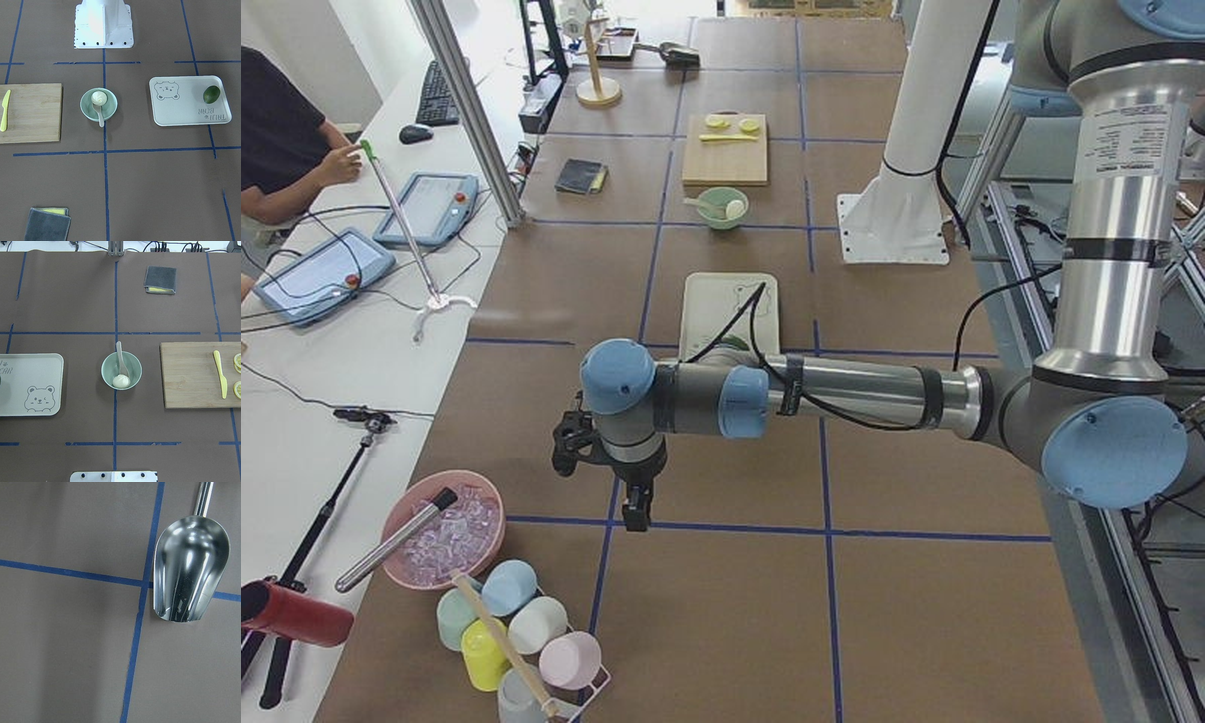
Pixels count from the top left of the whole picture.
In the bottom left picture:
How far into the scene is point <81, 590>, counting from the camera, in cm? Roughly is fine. It's 36 centimetres away.
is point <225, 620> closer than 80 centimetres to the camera Yep.
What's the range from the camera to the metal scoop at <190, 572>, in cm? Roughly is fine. Maybe 33 centimetres.
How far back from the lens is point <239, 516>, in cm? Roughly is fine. Point <239, 516> sits about 36 centimetres away.
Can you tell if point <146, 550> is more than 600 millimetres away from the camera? Nope.
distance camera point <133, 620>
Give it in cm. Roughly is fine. About 36 centimetres.
